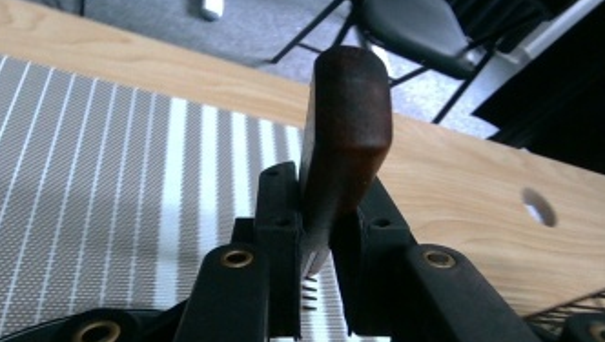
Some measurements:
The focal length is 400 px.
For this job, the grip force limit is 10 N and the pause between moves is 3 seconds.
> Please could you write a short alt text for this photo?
A black gripper grasps a dark brown wooden handle over a striped mat on a light wood table.
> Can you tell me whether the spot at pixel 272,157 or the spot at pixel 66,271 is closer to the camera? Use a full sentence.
The spot at pixel 272,157 and the spot at pixel 66,271 differ in depth, and the closer of them is the spot at pixel 66,271.
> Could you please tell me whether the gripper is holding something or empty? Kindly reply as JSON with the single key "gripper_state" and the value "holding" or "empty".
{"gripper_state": "holding"}
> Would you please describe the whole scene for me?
A black gripper holds an object with a dark brown wooden handle above a light wood table. A grey and white striped mat lies on the left of the table. Beyond the table, a black chair stands on a grey floor.
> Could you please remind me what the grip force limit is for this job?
10 N
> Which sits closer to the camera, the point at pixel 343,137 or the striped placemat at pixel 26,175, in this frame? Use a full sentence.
Between the striped placemat at pixel 26,175 and the point at pixel 343,137, the nearer to the camera turns out to be the point at pixel 343,137.
